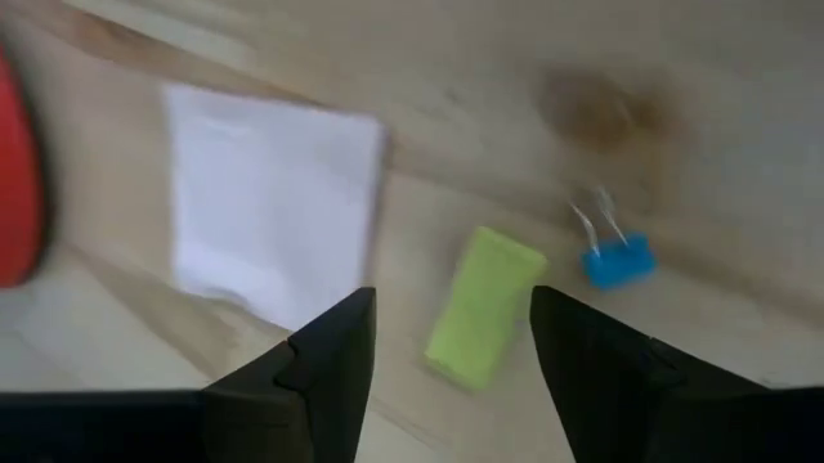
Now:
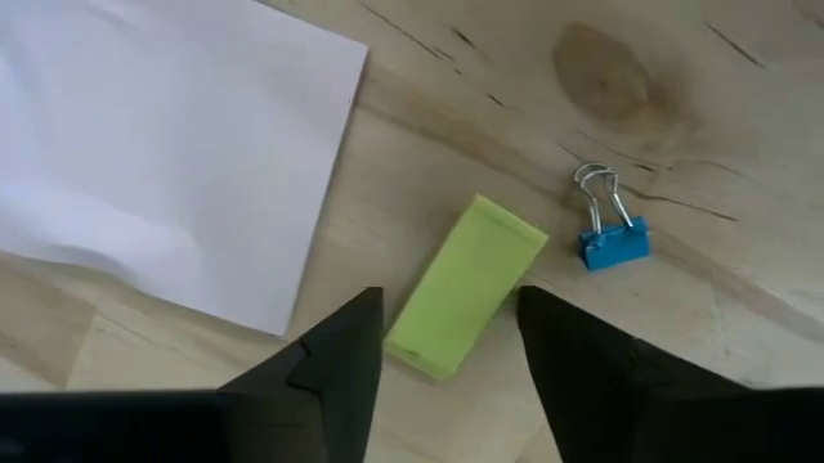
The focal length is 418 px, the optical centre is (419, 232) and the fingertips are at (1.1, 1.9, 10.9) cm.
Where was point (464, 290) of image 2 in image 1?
[481, 309]
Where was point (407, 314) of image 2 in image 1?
[437, 332]
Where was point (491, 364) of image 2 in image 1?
[519, 374]
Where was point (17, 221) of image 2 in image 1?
[191, 272]
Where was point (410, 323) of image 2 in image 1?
[440, 340]
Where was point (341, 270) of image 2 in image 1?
[390, 297]
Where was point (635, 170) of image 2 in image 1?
[630, 189]
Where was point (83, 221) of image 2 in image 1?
[224, 270]
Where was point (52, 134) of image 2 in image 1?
[205, 213]
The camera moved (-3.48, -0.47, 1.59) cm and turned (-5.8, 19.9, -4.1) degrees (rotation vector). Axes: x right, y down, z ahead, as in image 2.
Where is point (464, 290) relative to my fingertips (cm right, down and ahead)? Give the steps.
Same point in image 1: (481, 309)
Lens distortion: small
Without the rotation = (481, 309) rotated by (5.8, -19.9, 4.1) degrees = (330, 265)
Disparity in x = 330 − 464 = -134 px
Pixels from centre = 330 − 419 = -89 px
Depth = (focal length × move right − pixels from centre × move ahead) / disparity = (418 × (-3.48) − (-89) × 1.59) / (-134) = (-1454.64 − (-141.51)) / (-134) = -1313.13 / (-134) = 9.8 cm
Right of the camera = (x − centre x) × depth / focal length = (464 − 419) × 9.8 / 418 = 1.1 cm
Down from the camera = (y − centre y) × depth / focal length = (290 − 232) × 9.8 / 418 = 1.4 cm
From the fingertips = (right, down, depth) − fingertips = (1.1, 1.4, 9.8) − (1.1, 1.9, 10.9) = (0.0, -0.5, -1.1) cm
Between the fingers? yes
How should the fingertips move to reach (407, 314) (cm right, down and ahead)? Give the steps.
Same point in image 1: (437, 332)
Lens distortion: small
Without the rotation = (437, 332) rotated by (5.8, -19.9, 4.1) degrees = (283, 287)
Disparity in x = 283 − 407 = -124 px
Pixels from centre = 283 − 419 = -136 px
Depth = (focal length × move right − pixels from centre × move ahead) / disparity = (418 × (-3.48) − (-136) × 1.59) / (-124) = (-1454.64 − (-216.24)) / (-124) = -1238.4 / (-124) = 10.0 cm
Right of the camera = (x − centre x) × depth / focal length = (407 − 419) × 10.0 / 418 = -0.3 cm
Down from the camera = (y − centre y) × depth / focal length = (314 − 232) × 10.0 / 418 = 2.0 cm
From the fingertips = (right, down, depth) − fingertips = (-0.3, 2.0, 10.0) − (1.1, 1.9, 10.9) = (-1.4, 0.1, -0.9) cm
Between the fingers? yes
